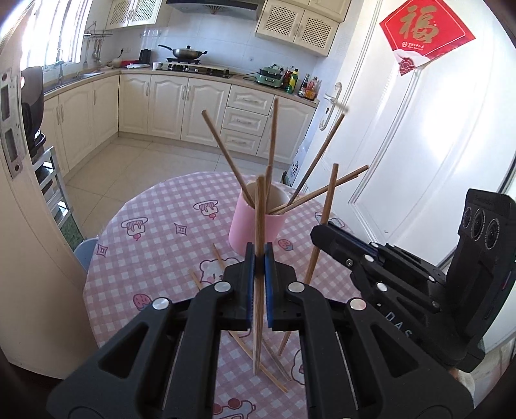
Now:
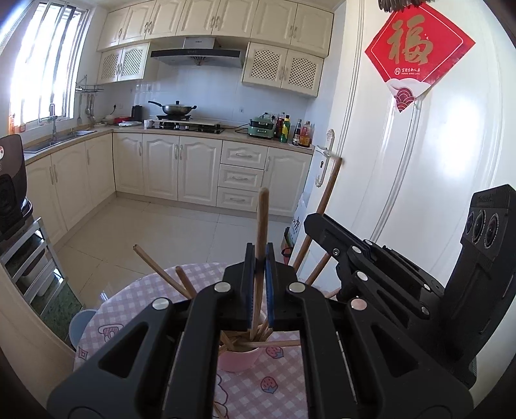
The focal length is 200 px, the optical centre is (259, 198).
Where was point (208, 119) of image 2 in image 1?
[218, 65]
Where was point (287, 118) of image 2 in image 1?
[296, 71]
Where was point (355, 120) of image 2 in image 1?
[362, 77]
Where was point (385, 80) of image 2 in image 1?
[393, 49]
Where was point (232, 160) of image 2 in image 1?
[238, 104]
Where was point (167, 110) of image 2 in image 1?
[177, 54]
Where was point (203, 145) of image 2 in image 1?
[211, 88]
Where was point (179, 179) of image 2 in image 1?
[184, 119]
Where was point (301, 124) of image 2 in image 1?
[309, 79]
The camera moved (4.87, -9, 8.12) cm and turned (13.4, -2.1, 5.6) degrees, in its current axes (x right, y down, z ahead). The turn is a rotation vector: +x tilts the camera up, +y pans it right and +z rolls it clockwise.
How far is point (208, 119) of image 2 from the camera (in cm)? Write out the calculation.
Same point in image 1: (218, 65)
Lens distortion: too large to triangulate
Estimated depth ≈ 204.6 cm
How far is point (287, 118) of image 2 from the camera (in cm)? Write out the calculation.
Same point in image 1: (296, 71)
Lens distortion: too large to triangulate
Estimated depth ≈ 181.8 cm
